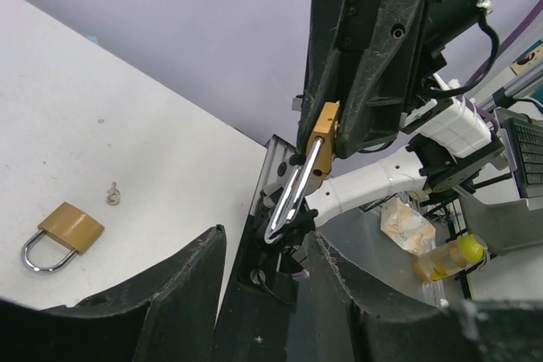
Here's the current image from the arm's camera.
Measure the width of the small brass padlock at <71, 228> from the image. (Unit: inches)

2.5 inches

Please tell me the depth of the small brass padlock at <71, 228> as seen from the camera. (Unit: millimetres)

475 millimetres

